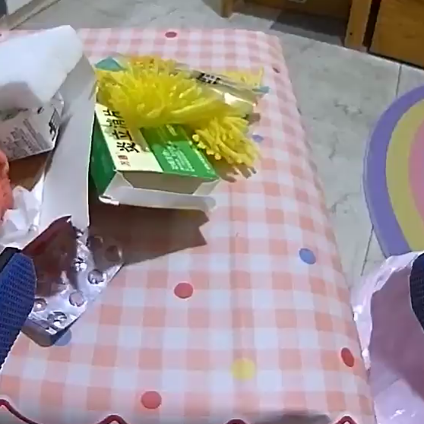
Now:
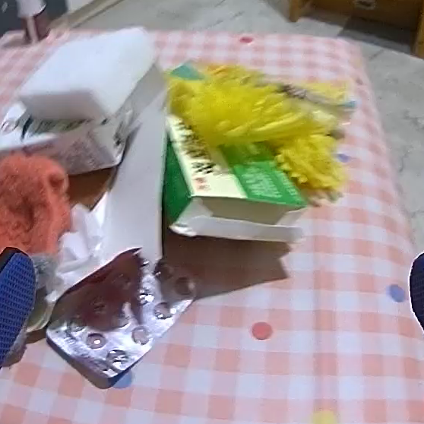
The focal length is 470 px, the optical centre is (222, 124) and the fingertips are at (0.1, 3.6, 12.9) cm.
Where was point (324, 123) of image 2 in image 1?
[236, 106]
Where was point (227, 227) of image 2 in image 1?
[146, 196]
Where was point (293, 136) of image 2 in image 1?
[208, 118]
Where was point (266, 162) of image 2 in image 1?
[183, 142]
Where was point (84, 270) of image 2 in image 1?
[24, 240]
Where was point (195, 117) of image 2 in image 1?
[117, 103]
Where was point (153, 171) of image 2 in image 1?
[83, 153]
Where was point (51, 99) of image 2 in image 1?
out of view
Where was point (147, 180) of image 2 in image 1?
[78, 161]
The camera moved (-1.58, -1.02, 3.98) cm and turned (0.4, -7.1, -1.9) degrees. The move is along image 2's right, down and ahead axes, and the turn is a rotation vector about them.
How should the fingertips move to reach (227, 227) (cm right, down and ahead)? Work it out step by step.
Same point in image 1: (146, 196)
Lens distortion: small
Without the rotation = (146, 196) rotated by (-0.4, 7.1, 1.9) degrees = (202, 197)
Parallax in y = 197 − 227 = -30 px
Pixels from centre = 197 − 124 = 73 px
Depth = (focal length × move down − pixels from centre × move ahead) ÷ parallax = (470 × (-1.02) − 73 × 3.98) ÷ (-30) = (-479.4 − 290.54) ÷ (-30) = -769.94 ÷ (-30) = 25.7 cm
Right of the camera = (x − centre x) × depth ÷ focal length = (227 − 222) × 25.7 ÷ 470 = 0.3 cm
Down from the camera = (y − centre y) × depth ÷ focal length = (227 − 124) × 25.7 ÷ 470 = 5.6 cm
Offset = (right, down, depth) − fingertips = (0.3, 5.6, 25.7) − (0.1, 3.6, 12.9) = (0.2, 2.0, 12.8) cm
Would the fingertips close on that exact spot? no
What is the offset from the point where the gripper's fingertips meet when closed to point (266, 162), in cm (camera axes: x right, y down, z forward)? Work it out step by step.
Same point in image 1: (183, 142)
Lens distortion: small
Without the rotation = (183, 142) rotated by (-0.4, 7.1, 1.9) degrees = (241, 145)
Parallax in x = 241 − 266 = -25 px
Pixels from centre = 241 − 222 = 19 px
Depth = (focal length × move right − pixels from centre × move ahead) ÷ parallax = (470 × (-1.58) − 19 × 3.98) ÷ (-25) = (-742.6 − 75.62) ÷ (-25) = -818.22 ÷ (-25) = 32.7 cm
Right of the camera = (x − centre x) × depth ÷ focal length = (266 − 222) × 32.7 ÷ 470 = 3.1 cm
Down from the camera = (y − centre y) × depth ÷ focal length = (162 − 124) × 32.7 ÷ 470 = 2.6 cm
Offset = (right, down, depth) − fingertips = (3.1, 2.6, 32.7) − (0.1, 3.6, 12.9) = (3.0, -1.0, 19.8) cm
Would the fingertips close on that exact spot? no
